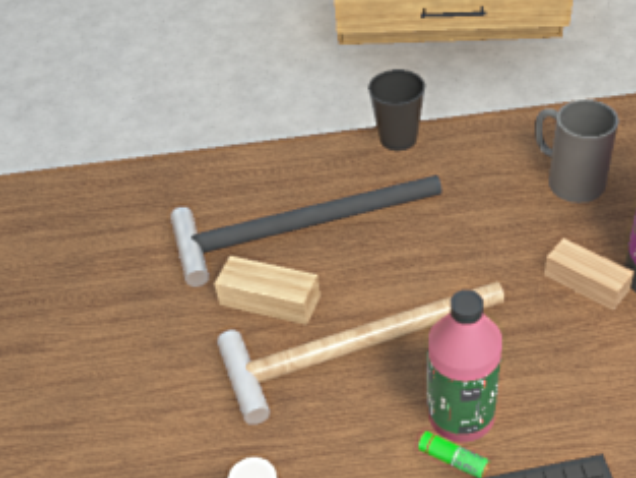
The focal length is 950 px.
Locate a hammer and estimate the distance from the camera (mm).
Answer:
[285, 222], 1155 mm

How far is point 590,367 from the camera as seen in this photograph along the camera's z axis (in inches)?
39.13

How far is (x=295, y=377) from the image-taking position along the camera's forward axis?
1.020 metres

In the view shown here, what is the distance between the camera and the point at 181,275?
1139mm

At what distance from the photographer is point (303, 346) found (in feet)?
3.333

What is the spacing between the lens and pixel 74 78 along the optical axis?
9.340 ft

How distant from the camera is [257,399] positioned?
3.192ft

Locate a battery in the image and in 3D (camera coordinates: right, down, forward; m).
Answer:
(454, 454), at (0.133, 0.211, 0.912)

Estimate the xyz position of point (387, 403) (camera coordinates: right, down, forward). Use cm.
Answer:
(7.2, 17.3, 98.5)

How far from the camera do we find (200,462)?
0.956 metres

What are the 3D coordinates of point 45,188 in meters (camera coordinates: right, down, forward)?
(-0.354, -0.064, 1.269)

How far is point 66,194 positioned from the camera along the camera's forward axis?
1.258 meters
